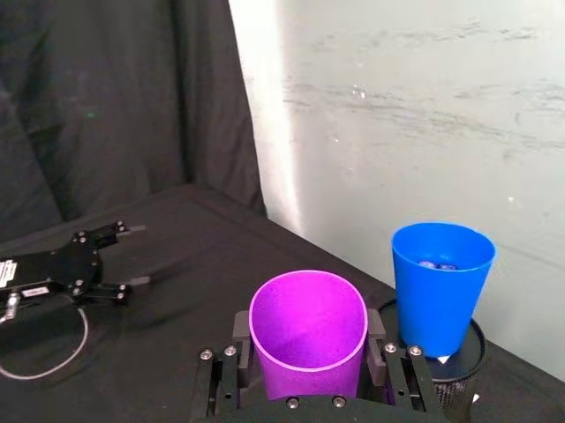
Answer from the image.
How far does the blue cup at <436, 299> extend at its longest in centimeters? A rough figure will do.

9 centimeters.

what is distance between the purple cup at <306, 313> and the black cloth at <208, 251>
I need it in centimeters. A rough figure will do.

43 centimeters.

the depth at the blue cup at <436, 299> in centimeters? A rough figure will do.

22 centimeters.

